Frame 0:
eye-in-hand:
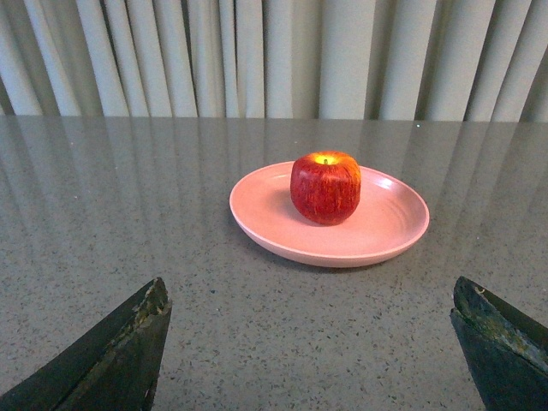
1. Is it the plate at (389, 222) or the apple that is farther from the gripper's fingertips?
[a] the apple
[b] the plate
[b] the plate
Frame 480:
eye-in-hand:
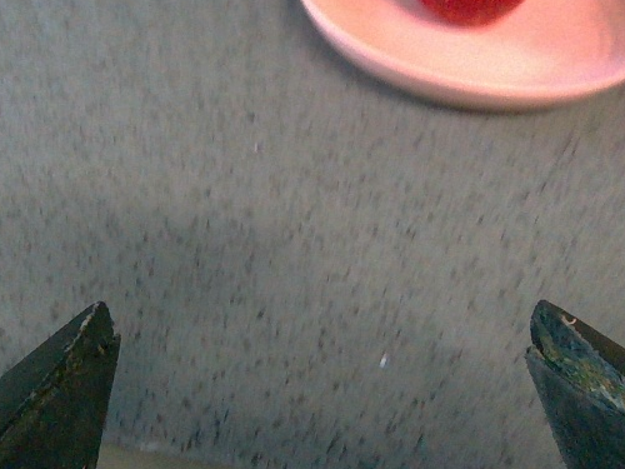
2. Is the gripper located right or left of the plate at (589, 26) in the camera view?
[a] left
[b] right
[a] left
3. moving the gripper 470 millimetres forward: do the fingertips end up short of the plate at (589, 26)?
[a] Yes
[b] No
[b] No
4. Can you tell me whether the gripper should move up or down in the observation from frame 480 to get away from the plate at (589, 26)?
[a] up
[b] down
[b] down
